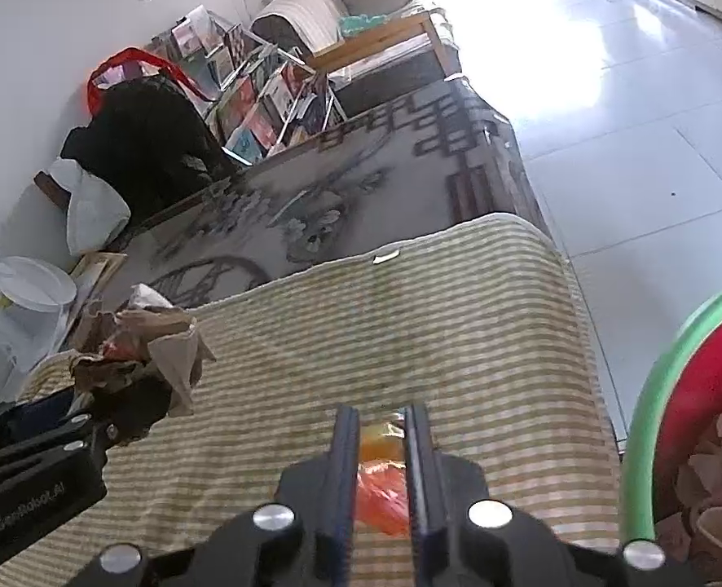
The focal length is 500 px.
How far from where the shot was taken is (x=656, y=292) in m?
1.13

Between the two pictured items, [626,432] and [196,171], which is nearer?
[626,432]

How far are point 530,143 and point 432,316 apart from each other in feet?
5.61

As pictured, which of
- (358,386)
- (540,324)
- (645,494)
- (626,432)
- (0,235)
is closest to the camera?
(645,494)

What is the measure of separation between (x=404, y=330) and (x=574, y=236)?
1196mm

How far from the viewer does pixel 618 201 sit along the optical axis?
1.40m

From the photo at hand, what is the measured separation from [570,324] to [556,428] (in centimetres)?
9.1

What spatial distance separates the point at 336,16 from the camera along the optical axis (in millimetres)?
2639

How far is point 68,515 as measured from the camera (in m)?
0.12

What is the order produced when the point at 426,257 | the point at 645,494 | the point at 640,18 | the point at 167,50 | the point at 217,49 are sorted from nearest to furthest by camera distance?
1. the point at 645,494
2. the point at 426,257
3. the point at 167,50
4. the point at 217,49
5. the point at 640,18

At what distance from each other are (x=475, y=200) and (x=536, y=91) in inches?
79.29

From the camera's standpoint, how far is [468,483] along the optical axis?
0.09 m

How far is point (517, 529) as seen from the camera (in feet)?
0.24

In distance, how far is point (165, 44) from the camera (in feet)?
4.57

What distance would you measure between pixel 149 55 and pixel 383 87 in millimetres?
1061

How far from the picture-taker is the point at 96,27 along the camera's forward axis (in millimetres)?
1213

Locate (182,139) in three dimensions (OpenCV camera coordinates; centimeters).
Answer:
(-40.0, -34.0, 103.2)

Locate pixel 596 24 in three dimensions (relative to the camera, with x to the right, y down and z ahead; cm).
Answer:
(136.5, -158.4, 240.8)

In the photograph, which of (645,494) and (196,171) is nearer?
(645,494)

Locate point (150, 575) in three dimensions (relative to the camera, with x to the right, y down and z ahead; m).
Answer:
(-0.035, 0.046, 0.068)

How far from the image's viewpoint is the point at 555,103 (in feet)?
6.52

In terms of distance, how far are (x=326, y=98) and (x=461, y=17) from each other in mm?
2287

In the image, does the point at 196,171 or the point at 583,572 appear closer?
the point at 583,572
